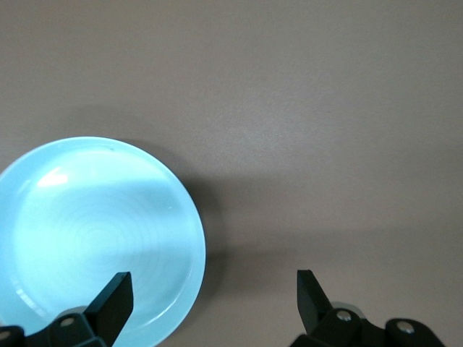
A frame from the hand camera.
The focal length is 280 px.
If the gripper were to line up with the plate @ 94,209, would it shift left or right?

Left, no doubt.

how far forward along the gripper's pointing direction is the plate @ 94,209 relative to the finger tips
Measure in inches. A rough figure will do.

Roughly 3 in ahead of the tips.

